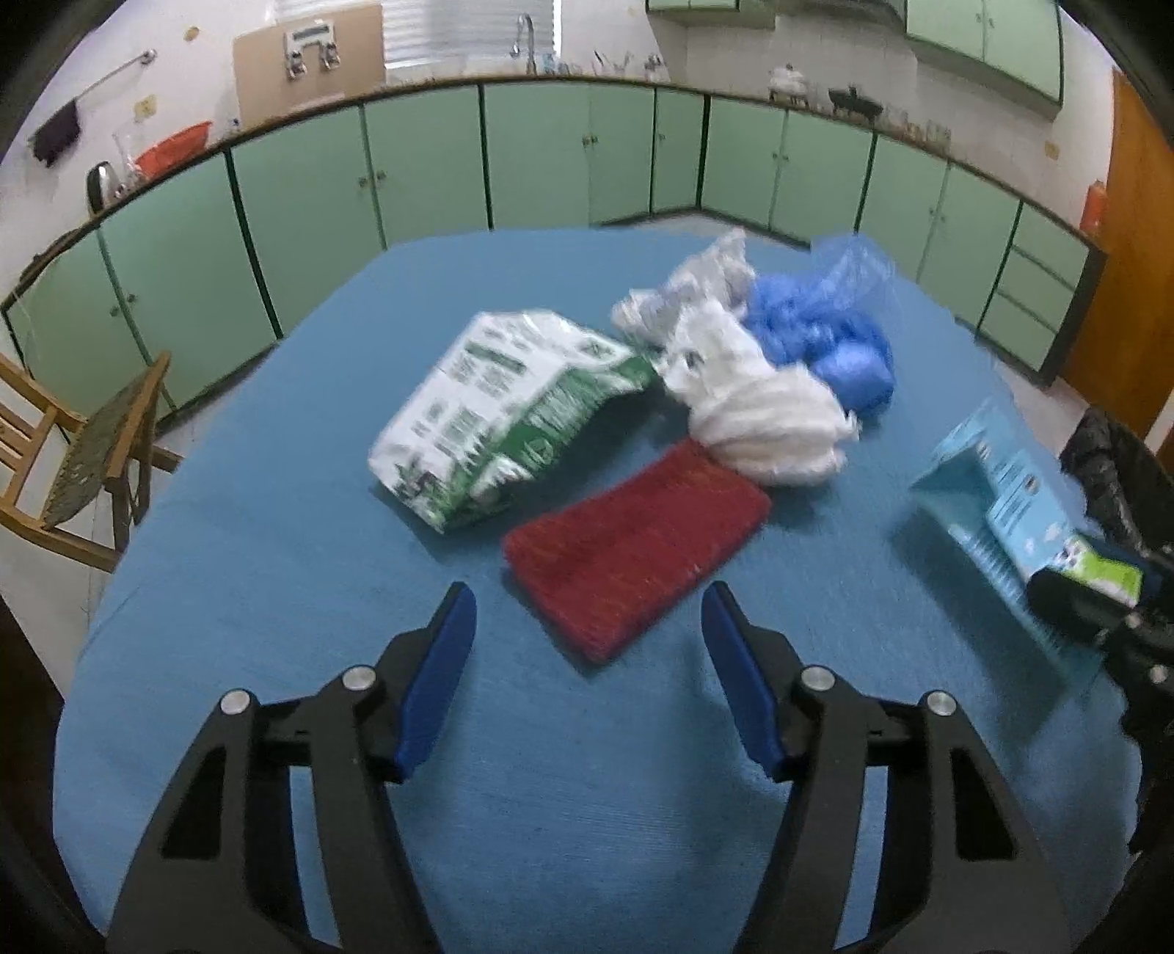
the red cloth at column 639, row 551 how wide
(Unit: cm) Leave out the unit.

4.2

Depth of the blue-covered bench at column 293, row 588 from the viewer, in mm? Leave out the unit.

137

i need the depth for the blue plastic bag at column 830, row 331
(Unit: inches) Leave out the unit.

7.4

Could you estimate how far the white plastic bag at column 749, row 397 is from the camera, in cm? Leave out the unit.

15.3

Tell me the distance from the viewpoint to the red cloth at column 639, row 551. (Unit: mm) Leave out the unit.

137

